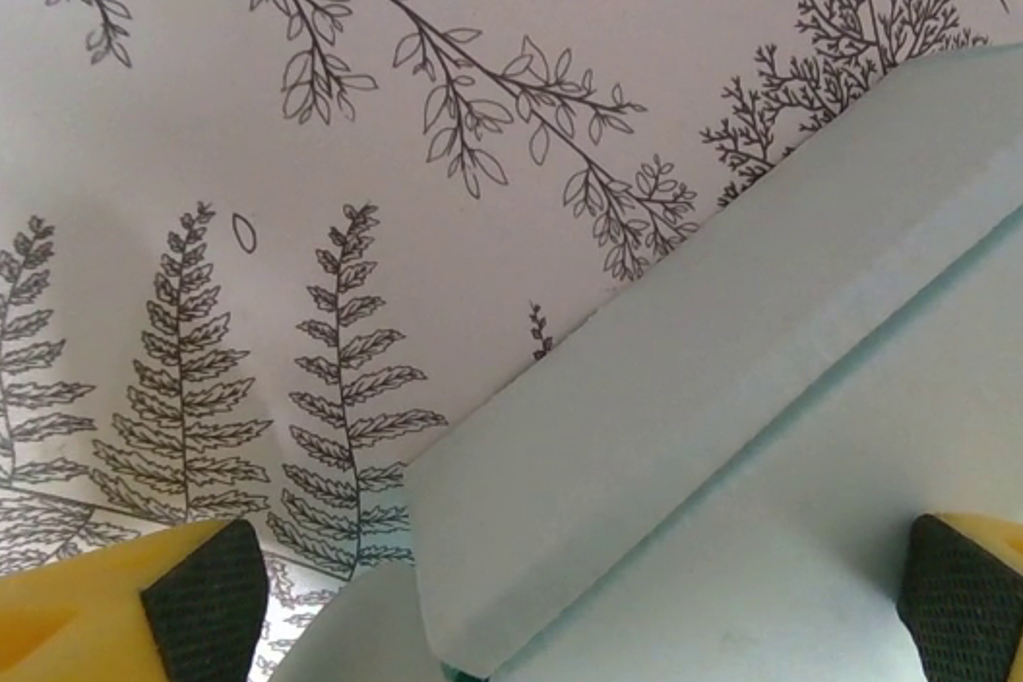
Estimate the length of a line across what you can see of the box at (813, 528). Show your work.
Real span ≈ 5.9 cm
Edges: (626, 295), (915, 654)
Span in pixels = √((915 - 626)² + (654 - 295)²) = 461 px
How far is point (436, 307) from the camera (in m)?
0.11
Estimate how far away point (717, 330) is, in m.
0.09
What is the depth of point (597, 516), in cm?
7.4
